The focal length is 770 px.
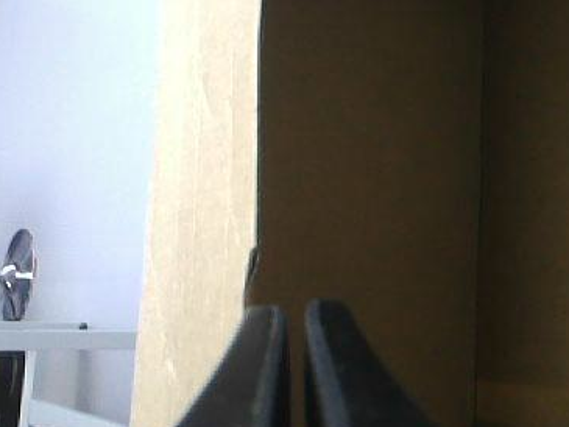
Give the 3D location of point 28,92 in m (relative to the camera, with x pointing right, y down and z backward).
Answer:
(-1.093, -0.519, -3.282)

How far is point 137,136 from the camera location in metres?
2.454

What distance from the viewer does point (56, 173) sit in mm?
2931

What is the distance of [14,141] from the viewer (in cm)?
334.5

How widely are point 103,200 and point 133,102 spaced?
34.8 cm

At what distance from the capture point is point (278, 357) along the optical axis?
101 mm

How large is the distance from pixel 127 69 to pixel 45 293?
901mm

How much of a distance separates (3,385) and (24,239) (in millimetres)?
663

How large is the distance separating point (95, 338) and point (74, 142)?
4.148ft

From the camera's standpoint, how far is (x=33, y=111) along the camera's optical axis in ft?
10.518

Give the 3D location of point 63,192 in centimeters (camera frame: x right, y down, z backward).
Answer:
(-82.1, -8.0, -286.8)

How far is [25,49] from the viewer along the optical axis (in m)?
3.384

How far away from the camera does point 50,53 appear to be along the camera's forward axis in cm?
314.4

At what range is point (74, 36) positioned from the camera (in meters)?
2.974

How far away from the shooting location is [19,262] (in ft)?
10.161

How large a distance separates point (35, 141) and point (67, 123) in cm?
31.3

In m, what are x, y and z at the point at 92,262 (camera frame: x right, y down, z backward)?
(-0.640, 0.163, -2.596)
